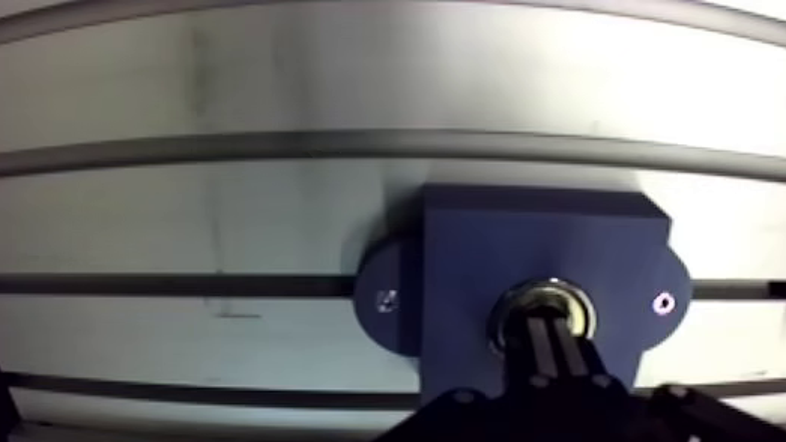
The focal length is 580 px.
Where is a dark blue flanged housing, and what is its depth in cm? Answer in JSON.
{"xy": [475, 248], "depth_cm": 16.5}
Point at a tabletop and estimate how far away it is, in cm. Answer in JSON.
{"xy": [182, 196], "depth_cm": 17.8}
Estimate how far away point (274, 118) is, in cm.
16.8
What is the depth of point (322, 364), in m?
0.211
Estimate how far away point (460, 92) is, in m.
0.167
